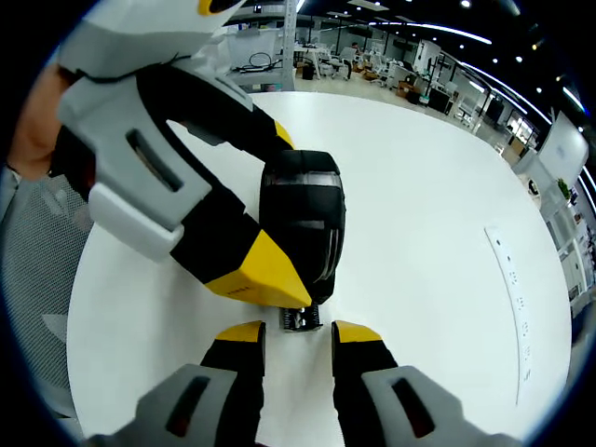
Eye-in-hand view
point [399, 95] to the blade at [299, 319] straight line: 4.712 m
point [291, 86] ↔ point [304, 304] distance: 0.966 m
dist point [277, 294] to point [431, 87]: 4.996 m
